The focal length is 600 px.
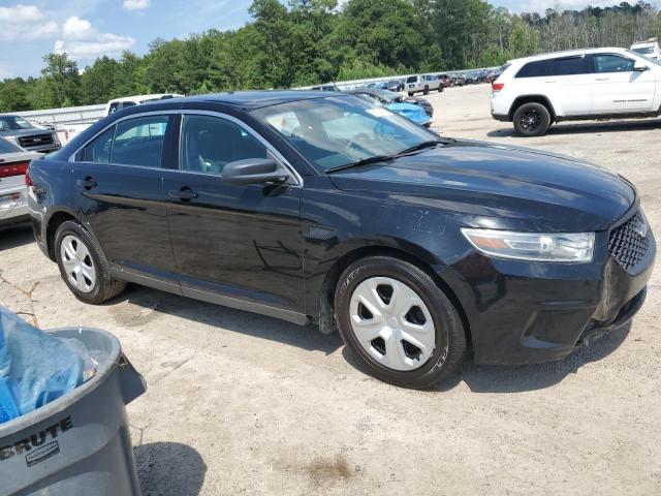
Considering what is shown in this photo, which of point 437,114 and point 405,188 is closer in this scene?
point 405,188

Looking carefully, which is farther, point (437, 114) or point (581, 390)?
point (437, 114)

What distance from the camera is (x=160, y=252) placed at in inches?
173

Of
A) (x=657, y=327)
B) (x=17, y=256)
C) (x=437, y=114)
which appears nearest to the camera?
(x=657, y=327)

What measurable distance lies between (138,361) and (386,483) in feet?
7.14

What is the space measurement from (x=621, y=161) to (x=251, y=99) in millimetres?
7435

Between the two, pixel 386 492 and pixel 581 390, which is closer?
pixel 386 492

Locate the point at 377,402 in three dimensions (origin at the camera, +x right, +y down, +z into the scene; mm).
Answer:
(261, 858, 3336)

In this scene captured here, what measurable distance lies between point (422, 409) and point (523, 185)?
1.32 meters

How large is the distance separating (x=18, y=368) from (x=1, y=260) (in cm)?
628

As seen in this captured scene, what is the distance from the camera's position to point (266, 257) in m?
3.75

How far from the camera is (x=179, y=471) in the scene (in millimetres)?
2939

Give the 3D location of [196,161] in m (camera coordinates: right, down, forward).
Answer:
(-0.92, -0.60, 4.14)

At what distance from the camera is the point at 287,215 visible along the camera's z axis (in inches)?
141

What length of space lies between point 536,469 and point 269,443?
1.30 metres

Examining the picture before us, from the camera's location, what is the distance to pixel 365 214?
3.28 m

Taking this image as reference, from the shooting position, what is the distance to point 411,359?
333 centimetres

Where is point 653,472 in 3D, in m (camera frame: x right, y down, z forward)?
(1.40, 0.97, 2.60)

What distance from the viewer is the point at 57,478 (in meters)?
1.80

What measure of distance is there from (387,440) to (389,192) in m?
1.29

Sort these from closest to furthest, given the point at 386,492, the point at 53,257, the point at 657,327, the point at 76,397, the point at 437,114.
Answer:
the point at 76,397 → the point at 386,492 → the point at 657,327 → the point at 53,257 → the point at 437,114

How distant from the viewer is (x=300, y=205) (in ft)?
11.6

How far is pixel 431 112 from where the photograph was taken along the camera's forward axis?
1817 centimetres
